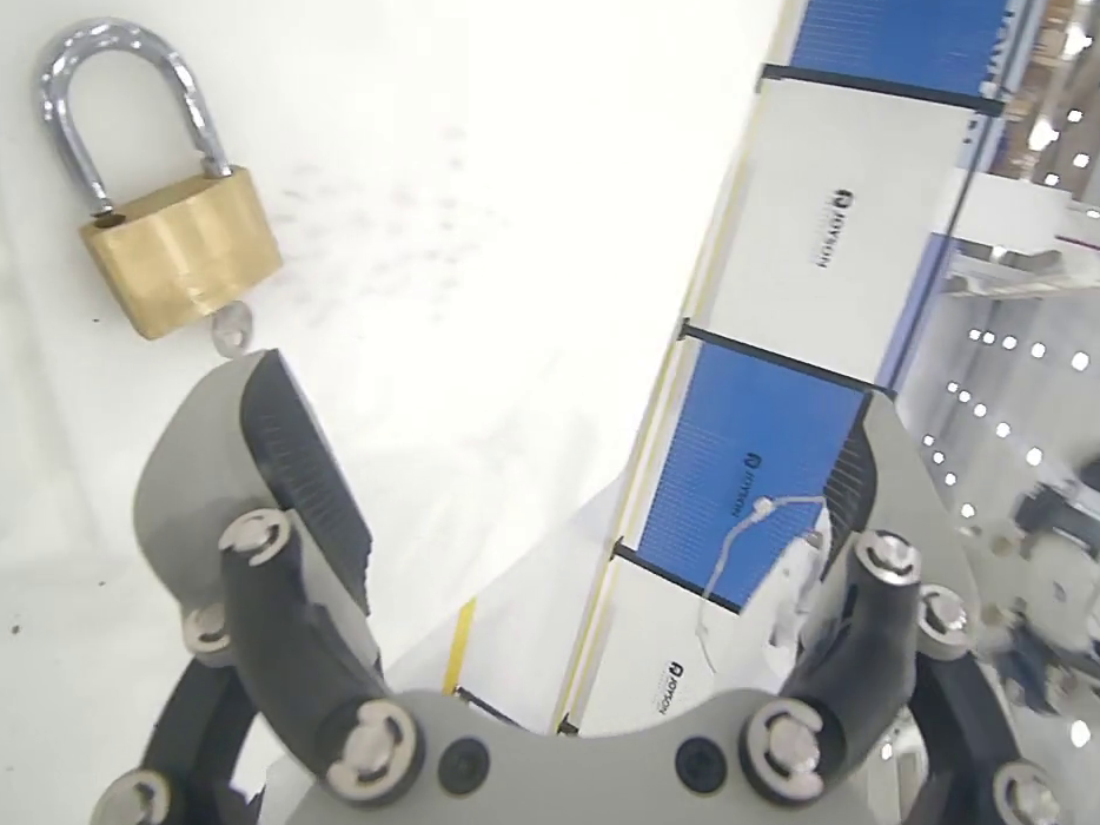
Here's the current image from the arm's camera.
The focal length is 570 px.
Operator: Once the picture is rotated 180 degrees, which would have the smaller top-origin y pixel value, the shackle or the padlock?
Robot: the padlock
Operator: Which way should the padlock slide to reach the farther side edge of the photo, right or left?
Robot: right
